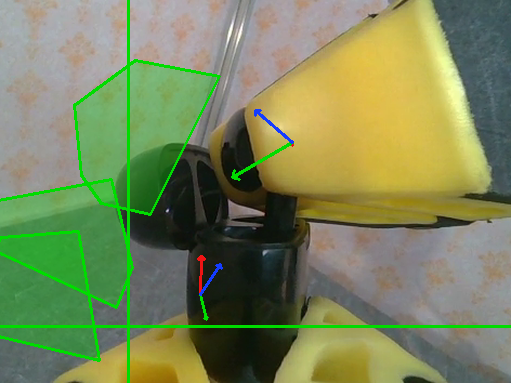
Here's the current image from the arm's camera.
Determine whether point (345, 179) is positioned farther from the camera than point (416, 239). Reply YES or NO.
NO
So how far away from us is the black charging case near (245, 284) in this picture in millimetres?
about 67 mm
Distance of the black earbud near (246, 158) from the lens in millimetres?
about 79 mm
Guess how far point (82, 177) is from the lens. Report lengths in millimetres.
about 764 mm
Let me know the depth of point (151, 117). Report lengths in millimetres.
about 837 mm
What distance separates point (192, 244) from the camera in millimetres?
about 73 mm
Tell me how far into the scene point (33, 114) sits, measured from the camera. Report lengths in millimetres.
about 633 mm
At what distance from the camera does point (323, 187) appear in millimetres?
about 70 mm
